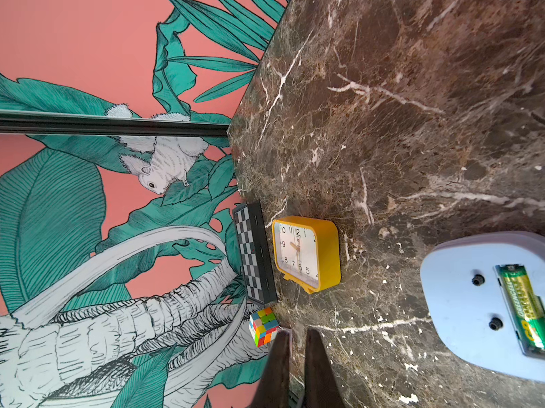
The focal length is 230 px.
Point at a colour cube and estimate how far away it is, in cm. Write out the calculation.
Pixel: (264, 325)
Opposite edges: (250, 332), (277, 321)
Size in pixels = √((277 − 250)² + (332 − 321)²) = 29 px
Actual size ≈ 7.1 cm
Distance from the camera = focal length × actual size / size in pixels = 230 × 7.1 / 29 = 56.3 cm
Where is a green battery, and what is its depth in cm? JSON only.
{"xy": [529, 319], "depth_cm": 15.0}
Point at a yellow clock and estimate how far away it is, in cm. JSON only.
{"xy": [305, 238], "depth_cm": 37.8}
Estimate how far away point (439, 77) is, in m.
0.210
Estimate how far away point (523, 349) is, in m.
0.154
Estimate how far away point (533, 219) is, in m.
0.170
